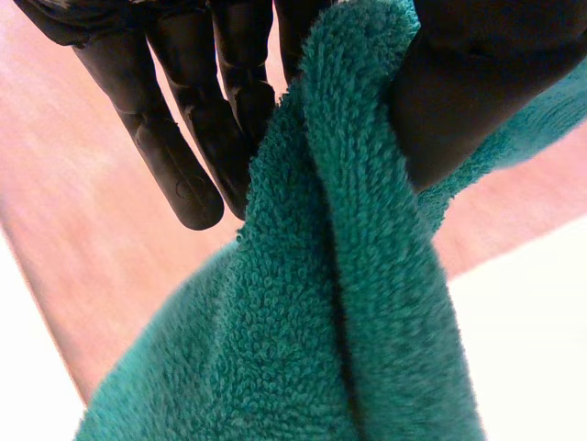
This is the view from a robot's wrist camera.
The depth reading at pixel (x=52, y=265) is 630 millimetres.
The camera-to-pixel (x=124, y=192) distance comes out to 644 millimetres.
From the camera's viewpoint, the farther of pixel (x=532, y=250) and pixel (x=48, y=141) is pixel (x=532, y=250).
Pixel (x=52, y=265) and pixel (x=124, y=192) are 179 millimetres apart.
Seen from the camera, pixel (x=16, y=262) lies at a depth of 613 millimetres.
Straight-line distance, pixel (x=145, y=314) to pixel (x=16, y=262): 233 millimetres.
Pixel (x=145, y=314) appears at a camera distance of 656 millimetres.
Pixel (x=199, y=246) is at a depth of 668 millimetres.
